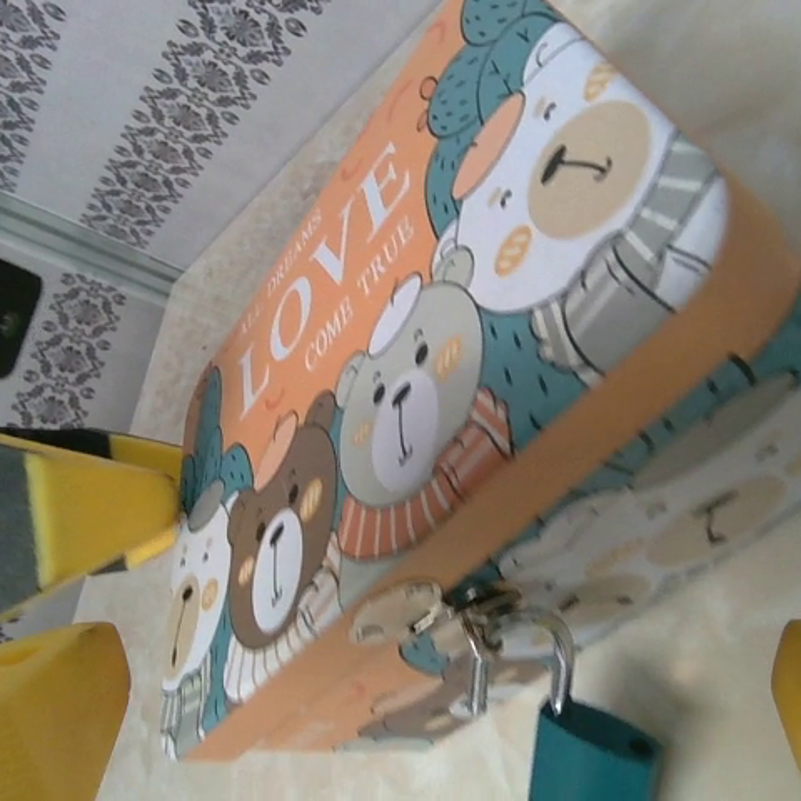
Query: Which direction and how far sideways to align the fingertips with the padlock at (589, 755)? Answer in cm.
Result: Right: 2.7 centimetres
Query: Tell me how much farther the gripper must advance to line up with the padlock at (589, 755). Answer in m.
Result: Roughly 0.016 metres
